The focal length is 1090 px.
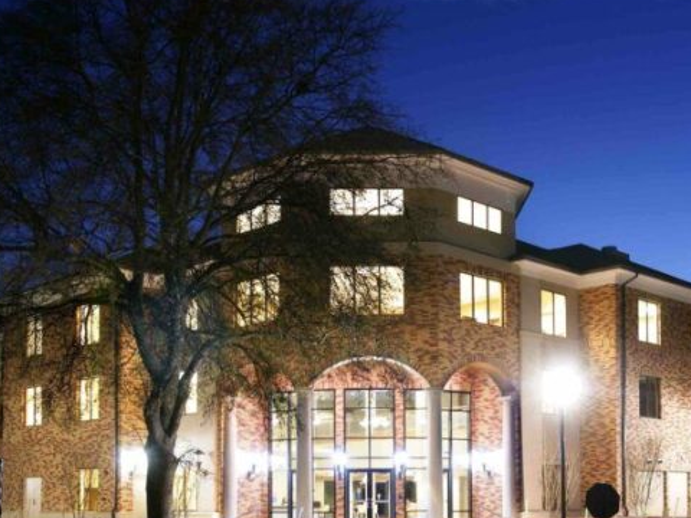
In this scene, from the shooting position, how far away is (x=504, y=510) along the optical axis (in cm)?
4004

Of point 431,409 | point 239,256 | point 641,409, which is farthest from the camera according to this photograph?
point 641,409

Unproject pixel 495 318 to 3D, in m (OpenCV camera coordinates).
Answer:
(5.68, 2.25, 41.00)

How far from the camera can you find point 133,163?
26.6 m

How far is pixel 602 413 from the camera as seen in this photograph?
145ft

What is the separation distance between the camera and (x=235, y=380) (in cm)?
2991

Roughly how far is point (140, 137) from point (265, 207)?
3.81 m

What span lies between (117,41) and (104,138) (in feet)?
7.62

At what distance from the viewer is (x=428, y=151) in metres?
33.4

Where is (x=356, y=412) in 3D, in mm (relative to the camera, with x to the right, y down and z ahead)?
(399, 5675, 40197)

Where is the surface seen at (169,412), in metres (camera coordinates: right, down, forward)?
(-4.60, 4.01, 28.59)

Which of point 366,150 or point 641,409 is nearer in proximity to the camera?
point 366,150

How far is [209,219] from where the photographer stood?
27458mm

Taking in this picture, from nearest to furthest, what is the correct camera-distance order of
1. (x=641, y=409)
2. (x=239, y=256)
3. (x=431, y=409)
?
(x=239, y=256), (x=431, y=409), (x=641, y=409)

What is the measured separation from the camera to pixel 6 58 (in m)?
25.2

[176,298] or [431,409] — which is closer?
[176,298]

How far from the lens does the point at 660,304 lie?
47.5 m

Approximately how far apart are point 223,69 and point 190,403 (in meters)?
19.2

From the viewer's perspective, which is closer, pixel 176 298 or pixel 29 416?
pixel 176 298

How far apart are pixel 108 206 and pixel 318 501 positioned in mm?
17825

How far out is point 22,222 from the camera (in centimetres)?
2626

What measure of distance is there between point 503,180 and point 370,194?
5.97m

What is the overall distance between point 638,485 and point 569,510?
428 centimetres
